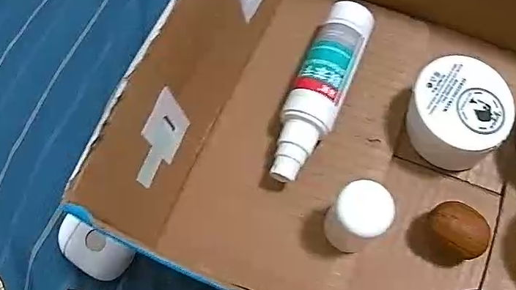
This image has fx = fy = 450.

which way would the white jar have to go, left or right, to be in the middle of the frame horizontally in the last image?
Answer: left
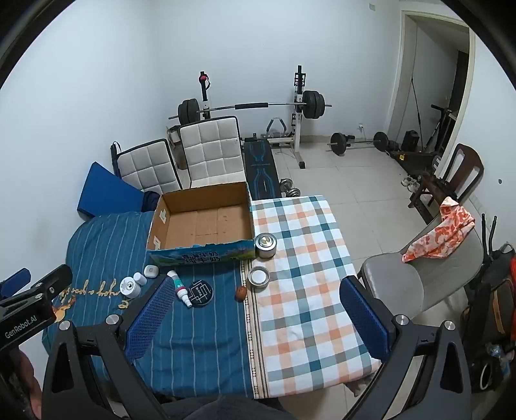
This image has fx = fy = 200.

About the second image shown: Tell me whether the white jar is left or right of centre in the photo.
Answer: left
